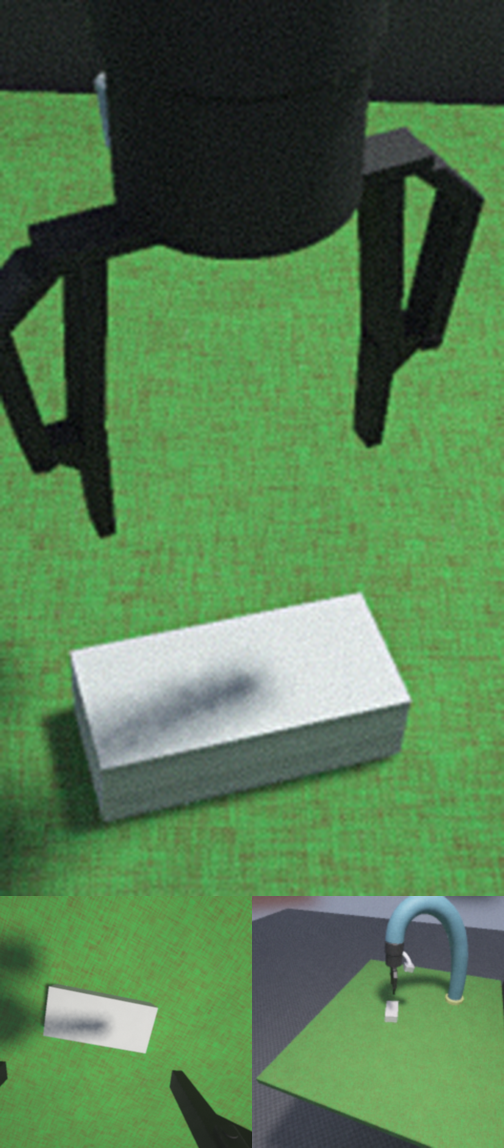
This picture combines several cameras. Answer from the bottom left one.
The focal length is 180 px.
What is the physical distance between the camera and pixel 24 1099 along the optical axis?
252mm

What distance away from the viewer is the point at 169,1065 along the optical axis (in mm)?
263

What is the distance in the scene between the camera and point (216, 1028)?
25.5 centimetres

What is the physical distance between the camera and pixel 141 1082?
0.872ft

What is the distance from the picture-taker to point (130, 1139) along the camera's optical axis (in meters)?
0.294

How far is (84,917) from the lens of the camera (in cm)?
19.6

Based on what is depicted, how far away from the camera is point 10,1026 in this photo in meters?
0.220

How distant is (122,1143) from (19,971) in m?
0.293

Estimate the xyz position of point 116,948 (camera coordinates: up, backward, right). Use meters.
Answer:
(0.086, -0.209, -0.012)

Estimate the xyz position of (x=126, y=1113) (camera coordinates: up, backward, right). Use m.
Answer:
(-0.136, -0.278, -0.001)

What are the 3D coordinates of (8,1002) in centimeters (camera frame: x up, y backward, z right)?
(2.5, -21.1, -14.5)

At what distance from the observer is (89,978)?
8.49 inches

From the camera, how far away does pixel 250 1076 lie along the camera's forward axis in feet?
0.929
